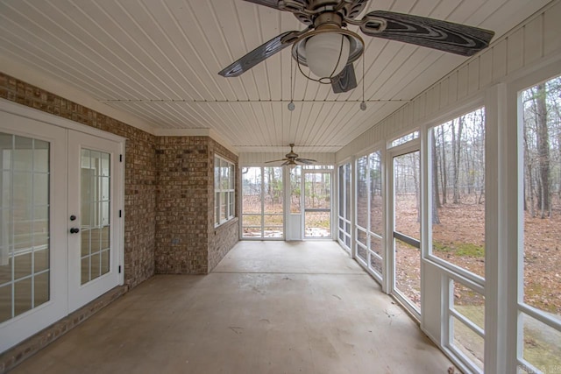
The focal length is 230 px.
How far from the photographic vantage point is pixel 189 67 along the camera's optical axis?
1973 millimetres

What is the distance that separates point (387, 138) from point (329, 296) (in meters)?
2.40

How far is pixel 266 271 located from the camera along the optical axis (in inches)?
165

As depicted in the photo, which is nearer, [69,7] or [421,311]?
[69,7]

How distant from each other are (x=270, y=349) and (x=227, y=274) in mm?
2066

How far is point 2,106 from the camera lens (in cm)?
191

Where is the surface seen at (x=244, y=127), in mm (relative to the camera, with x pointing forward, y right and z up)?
(3971, -619, 1039)

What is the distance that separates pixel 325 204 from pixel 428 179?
14.6 feet

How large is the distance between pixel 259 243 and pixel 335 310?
12.1ft

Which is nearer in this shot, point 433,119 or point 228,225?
point 433,119

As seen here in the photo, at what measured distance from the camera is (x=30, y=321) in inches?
84.0

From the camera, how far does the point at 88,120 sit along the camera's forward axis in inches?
107

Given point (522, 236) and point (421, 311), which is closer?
point (522, 236)

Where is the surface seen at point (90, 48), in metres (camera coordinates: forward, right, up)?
(1.72, -1.44, 1.05)

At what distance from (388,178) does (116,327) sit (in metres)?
3.82

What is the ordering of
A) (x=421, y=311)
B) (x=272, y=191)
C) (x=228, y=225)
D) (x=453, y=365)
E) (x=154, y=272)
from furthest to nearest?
(x=272, y=191), (x=228, y=225), (x=154, y=272), (x=421, y=311), (x=453, y=365)

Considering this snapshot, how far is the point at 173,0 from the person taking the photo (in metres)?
1.28

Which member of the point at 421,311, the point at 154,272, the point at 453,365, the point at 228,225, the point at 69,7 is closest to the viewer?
the point at 69,7

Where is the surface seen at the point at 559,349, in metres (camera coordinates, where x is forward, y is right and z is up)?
(1.30, 1.60, -0.93)

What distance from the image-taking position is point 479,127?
1825 millimetres

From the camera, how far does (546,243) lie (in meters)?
1.37

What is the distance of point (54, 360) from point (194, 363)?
1247mm

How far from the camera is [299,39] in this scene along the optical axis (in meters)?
0.93
